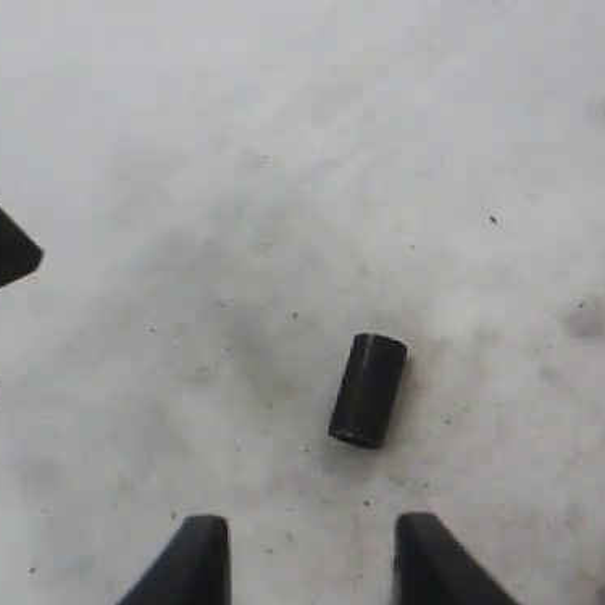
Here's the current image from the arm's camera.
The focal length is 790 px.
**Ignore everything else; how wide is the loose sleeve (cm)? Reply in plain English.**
I'd put it at 1.8 cm.

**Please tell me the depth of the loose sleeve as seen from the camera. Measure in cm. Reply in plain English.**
Depth: 23.9 cm.

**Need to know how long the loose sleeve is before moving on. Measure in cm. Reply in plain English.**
close to 3.5 cm

